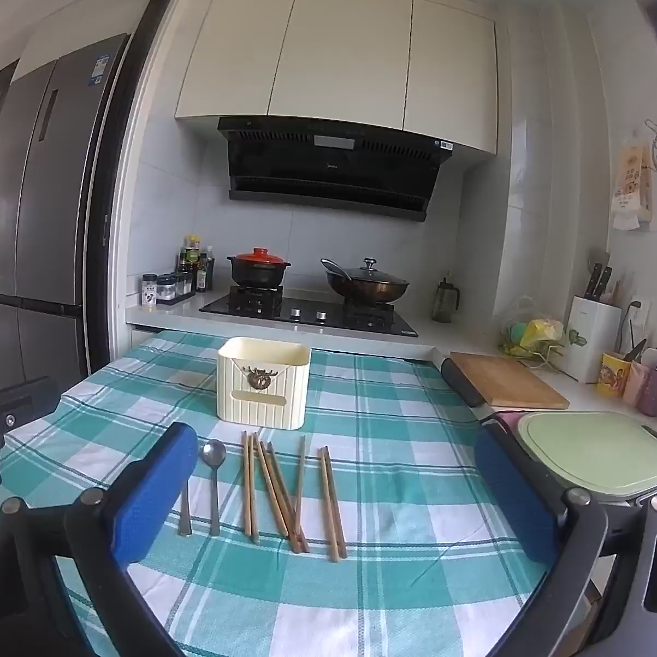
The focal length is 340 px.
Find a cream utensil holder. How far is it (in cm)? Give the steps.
Pixel: (260, 374)
Edges: (216, 377), (306, 388)
Apparent size = √((306 - 216)² + (388 - 377)²) = 91 px
Real size ≈ 15.5 cm
Depth = focal length × real size / apparent size = 340 × 15.5 / 91 = 57.9 cm
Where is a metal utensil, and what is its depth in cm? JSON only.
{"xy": [214, 451], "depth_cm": 44.4}
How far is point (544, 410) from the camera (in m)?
0.56
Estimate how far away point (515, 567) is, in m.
0.28
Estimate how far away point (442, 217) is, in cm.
147.2
